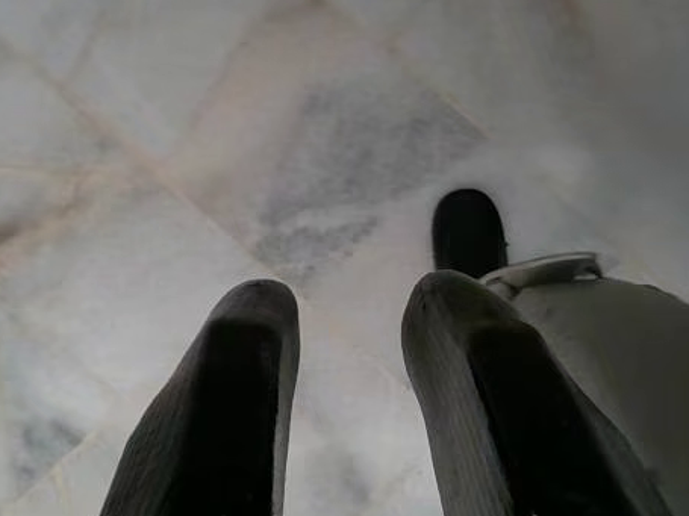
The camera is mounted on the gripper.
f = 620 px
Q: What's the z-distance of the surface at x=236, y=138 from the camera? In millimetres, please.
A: Around 651 mm.
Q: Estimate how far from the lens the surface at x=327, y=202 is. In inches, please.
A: 25.5 in, roughly.
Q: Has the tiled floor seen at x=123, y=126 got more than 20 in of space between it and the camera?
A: Yep
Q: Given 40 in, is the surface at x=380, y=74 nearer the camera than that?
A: Yep
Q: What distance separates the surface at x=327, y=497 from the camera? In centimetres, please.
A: The surface at x=327, y=497 sits about 68.2 cm away.
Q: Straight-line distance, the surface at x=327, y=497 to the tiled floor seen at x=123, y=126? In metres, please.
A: 0.466 m or so.
